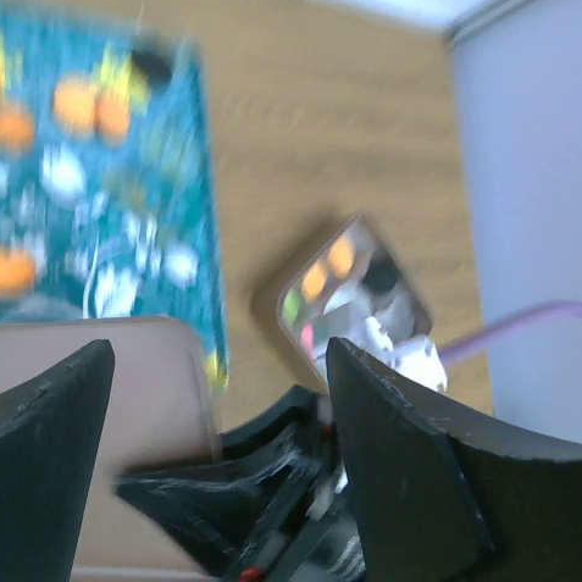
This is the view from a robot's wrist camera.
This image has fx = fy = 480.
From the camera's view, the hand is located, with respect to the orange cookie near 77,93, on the right.
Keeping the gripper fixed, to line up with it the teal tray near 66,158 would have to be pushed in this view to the right.
